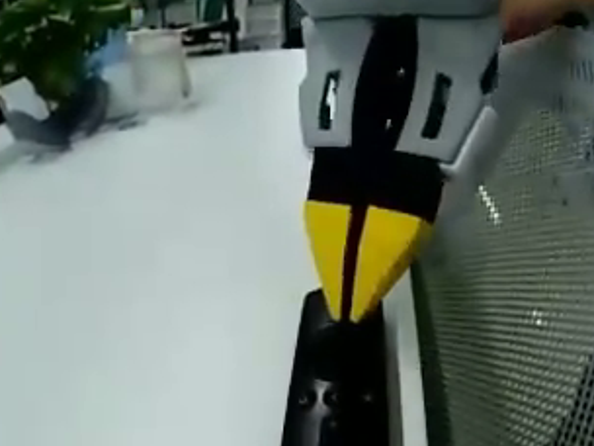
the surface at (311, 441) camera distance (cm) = 12
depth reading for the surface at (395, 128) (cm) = 15
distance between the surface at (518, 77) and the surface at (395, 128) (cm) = 14
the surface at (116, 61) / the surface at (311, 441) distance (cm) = 65
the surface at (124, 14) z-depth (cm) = 58
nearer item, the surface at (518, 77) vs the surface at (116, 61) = surface at (518, 77)
